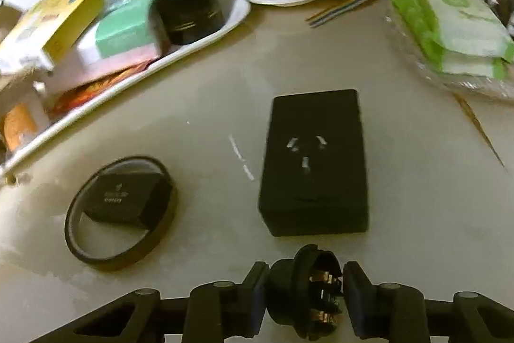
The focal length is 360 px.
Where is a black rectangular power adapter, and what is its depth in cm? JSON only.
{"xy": [315, 162], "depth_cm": 17.7}
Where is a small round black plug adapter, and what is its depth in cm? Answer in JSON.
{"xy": [304, 297], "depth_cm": 11.8}
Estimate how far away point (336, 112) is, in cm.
19.9
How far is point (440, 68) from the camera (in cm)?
22.4
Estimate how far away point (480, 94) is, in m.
0.227
